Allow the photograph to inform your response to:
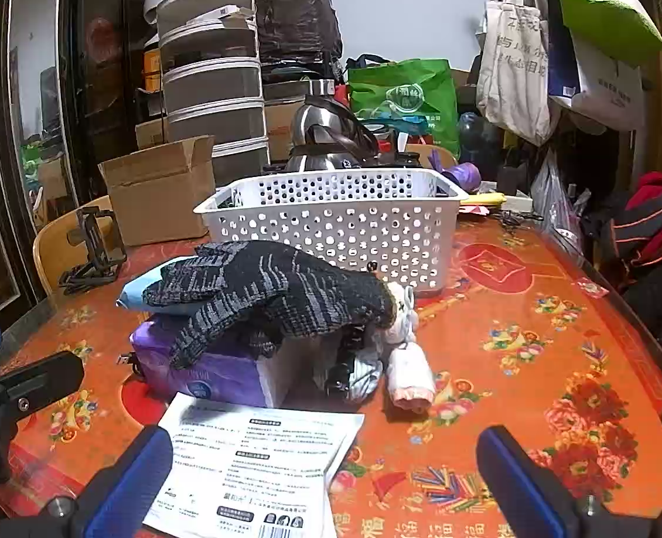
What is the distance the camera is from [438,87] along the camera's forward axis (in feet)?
3.721

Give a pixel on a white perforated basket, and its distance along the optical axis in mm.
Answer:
(335, 225), 373 mm

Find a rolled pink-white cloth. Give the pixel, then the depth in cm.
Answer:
[408,371], 26.0 cm

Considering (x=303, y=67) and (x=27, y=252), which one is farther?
(x=303, y=67)

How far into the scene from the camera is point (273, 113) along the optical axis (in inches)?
44.61

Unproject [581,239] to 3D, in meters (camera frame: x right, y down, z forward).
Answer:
(0.694, -0.109, 0.826)

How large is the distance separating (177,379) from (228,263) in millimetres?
104

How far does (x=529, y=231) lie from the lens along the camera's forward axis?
0.646 meters

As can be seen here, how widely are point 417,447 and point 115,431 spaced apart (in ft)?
0.833

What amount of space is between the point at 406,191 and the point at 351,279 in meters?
0.328

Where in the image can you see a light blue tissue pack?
(139,286)

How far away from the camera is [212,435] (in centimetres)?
22.7

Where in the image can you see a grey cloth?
(358, 377)

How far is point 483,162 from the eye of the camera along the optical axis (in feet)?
3.949

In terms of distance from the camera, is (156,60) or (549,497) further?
(156,60)

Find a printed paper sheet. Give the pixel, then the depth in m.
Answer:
(253,477), 0.193 m

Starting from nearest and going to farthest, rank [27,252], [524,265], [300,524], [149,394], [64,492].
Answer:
[300,524]
[64,492]
[149,394]
[524,265]
[27,252]

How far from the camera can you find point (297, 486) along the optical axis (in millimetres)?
184

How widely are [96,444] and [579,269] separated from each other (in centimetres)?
67.4

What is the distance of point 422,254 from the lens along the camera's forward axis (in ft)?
1.280

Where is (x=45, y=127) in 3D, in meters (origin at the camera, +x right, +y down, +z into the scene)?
(-1.439, -0.803, 1.314)

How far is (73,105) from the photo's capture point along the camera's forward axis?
0.863 m

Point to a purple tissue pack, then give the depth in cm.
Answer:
(212,371), 24.5 cm
